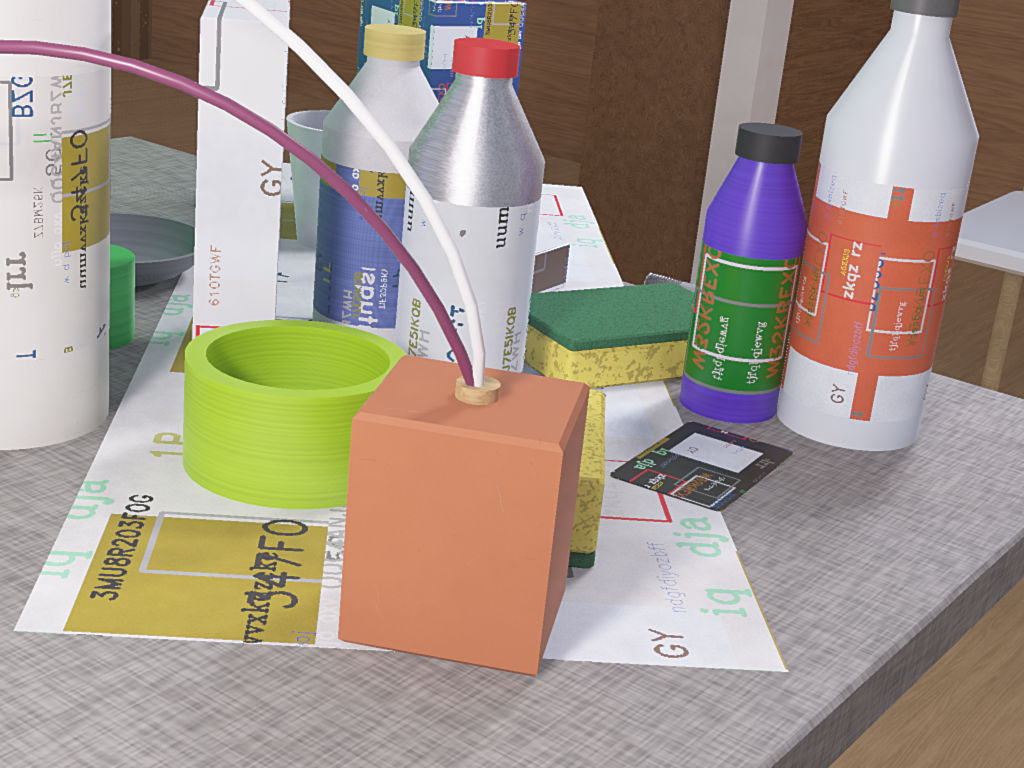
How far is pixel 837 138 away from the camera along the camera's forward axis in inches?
27.81

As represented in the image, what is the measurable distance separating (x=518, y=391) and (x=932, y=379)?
389 mm

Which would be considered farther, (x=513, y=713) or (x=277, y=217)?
(x=277, y=217)

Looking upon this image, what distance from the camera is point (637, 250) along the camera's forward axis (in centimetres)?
312.9

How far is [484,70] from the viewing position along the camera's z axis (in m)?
0.69

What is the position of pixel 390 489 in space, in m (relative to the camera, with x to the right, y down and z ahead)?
(-0.039, 0.034, 0.502)

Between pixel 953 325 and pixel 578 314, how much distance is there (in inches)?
105.07

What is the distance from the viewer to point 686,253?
306.3 centimetres

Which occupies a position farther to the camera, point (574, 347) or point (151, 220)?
point (151, 220)

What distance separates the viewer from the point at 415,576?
0.51 m

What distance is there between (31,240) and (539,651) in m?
0.27

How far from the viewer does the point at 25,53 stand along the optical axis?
1.491ft

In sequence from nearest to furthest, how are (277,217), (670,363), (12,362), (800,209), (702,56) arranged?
(12,362) < (277,217) < (800,209) < (670,363) < (702,56)

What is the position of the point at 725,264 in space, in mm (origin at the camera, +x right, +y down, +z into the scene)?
(101, -56, 732)

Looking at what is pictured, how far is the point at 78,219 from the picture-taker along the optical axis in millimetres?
630

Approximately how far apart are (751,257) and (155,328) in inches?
12.07

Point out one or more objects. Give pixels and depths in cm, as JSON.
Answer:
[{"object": "bottle", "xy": [747, 281], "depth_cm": 73.0}]

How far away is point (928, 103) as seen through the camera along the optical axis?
68.7 cm
